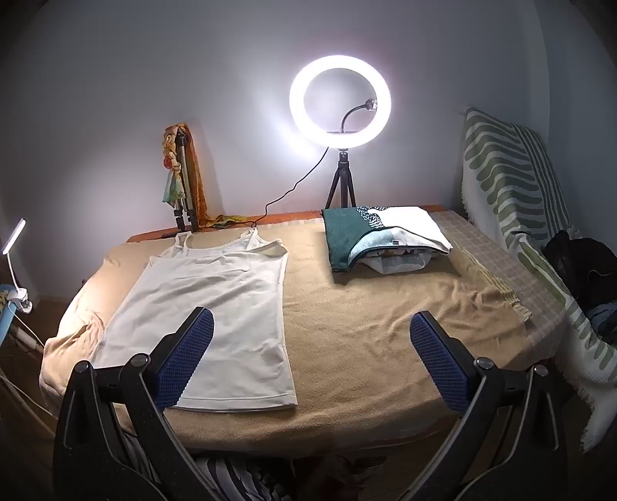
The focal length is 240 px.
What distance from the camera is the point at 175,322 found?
0.37m

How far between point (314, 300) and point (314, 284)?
0.05m

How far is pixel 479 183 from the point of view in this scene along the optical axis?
2.251 ft

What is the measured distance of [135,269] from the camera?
1.698ft

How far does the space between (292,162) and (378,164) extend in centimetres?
29.0

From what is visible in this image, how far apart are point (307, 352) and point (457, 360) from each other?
11.19 inches

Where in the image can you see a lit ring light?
(339, 100)

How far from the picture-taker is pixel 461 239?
597mm

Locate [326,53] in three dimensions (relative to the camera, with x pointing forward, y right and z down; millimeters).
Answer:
(551, 48, -575)

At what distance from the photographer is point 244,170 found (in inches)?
27.56

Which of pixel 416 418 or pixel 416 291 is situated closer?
pixel 416 418

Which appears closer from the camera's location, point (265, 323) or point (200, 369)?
point (200, 369)

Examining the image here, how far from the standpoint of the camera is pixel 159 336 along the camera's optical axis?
0.33 m

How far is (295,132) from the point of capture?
26.18 inches

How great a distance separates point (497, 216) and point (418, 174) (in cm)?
33.2

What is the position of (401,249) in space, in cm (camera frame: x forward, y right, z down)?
(47.7, 19.3, 1.3)

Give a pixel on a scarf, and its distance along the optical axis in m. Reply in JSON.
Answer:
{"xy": [173, 186], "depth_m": 0.611}

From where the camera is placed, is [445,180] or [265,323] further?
[445,180]

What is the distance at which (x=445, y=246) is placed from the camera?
463mm
